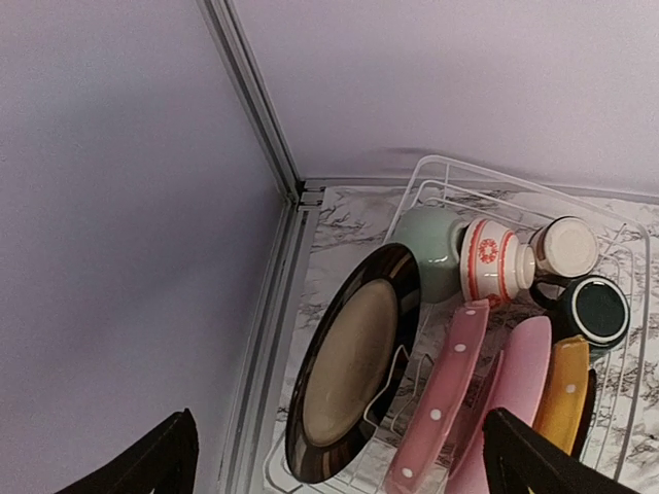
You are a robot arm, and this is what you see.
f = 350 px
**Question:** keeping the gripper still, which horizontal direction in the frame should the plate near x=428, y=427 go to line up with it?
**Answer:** left

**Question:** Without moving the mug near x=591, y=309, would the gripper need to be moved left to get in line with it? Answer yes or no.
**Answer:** no

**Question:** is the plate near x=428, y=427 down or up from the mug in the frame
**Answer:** down

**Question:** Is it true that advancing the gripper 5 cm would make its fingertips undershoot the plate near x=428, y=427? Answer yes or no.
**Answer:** yes

